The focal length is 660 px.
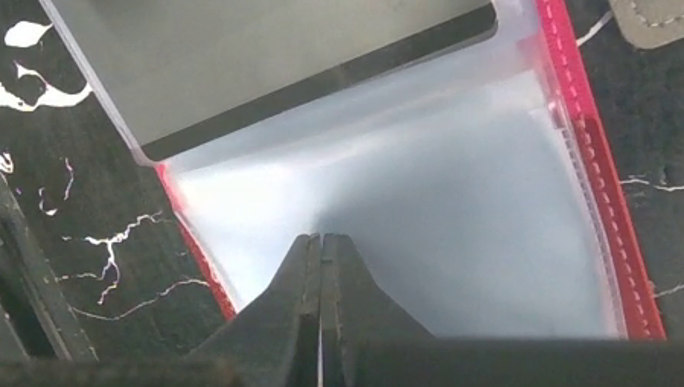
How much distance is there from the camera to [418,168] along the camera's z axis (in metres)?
0.131

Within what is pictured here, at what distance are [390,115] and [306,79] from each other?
0.057ft

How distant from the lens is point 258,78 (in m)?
0.130

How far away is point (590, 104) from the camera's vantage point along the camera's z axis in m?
0.122

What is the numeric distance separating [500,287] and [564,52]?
48 millimetres

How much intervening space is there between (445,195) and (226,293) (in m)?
0.074

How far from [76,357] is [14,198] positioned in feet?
0.187

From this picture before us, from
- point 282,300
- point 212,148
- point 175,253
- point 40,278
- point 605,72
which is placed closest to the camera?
point 282,300

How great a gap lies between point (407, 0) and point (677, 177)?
0.199 feet

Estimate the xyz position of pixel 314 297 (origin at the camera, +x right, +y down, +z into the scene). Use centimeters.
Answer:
(-0.4, 1.6, 10.4)

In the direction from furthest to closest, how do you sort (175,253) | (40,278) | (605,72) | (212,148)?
(40,278)
(175,253)
(212,148)
(605,72)

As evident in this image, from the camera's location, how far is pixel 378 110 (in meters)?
0.127

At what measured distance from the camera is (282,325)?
9.0 centimetres

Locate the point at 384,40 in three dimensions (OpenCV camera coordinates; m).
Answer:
(0.008, -0.028, 0.118)

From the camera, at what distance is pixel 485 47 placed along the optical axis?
114mm

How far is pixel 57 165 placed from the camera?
7.25 inches

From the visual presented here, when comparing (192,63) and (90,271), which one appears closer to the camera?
(192,63)

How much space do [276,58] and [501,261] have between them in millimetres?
60

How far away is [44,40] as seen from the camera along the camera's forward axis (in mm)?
168

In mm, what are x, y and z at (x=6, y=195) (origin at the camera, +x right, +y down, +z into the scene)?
(-103, 1, 201)

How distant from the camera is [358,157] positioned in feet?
0.441

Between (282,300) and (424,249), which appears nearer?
(282,300)
